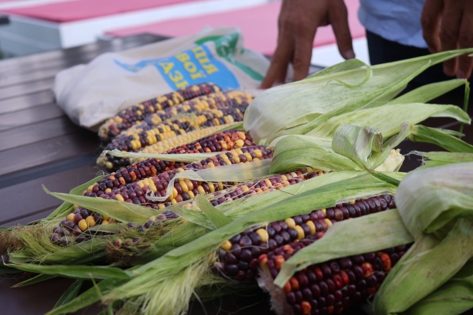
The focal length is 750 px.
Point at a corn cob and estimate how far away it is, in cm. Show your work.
Pixel: (152, 184)
Endpoints: (54, 227), (271, 149)
Size in pixels = sqrt((271 - 54)^2 + (227 - 149)^2) = 231 px
Actual size: about 17.1 cm
Distance = focal length * actual size / size in pixels = 750 * 17.1 / 231 = 55.5 cm
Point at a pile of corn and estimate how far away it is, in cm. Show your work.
Pixel: (171, 121)
Endpoints: (98, 158), (252, 95)
Size in pixels = sqrt((252 - 98)^2 + (158 - 95)^2) = 166 px
Actual size: about 15.7 cm
Distance = focal length * actual size / size in pixels = 750 * 15.7 / 166 = 70.9 cm
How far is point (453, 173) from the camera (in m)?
0.496
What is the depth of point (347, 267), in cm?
49.1
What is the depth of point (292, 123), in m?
0.624
